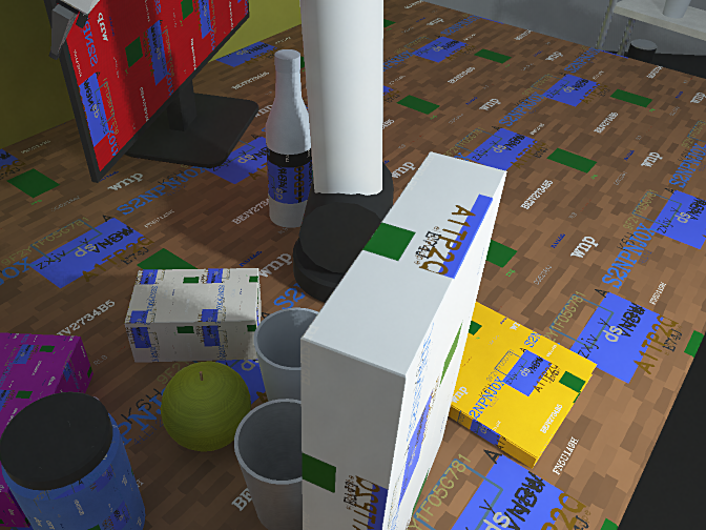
The straight-line distance between the box at (394, 350) and the monitor at (146, 76) is 69.9 centimetres.
The straight-line distance between the bottle at (288, 144) and the point at (277, 180) is 5.7 centimetres.
The straight-line distance between the point at (580, 142) and the point at (325, 157) is 59.8 centimetres.
The straight-line distance between the point at (450, 338) and the point at (650, 343) is 43.2 centimetres.
The straight-line distance between the point at (170, 394) and the point at (401, 92) is 81.1 centimetres.
The bottle at (288, 144) sits 77.7 centimetres from the camera.
The box at (394, 350) appears at a camera distance of 29.3 centimetres.
Of the point at (325, 157) and the monitor at (146, 76), the camera is farther from the monitor at (146, 76).
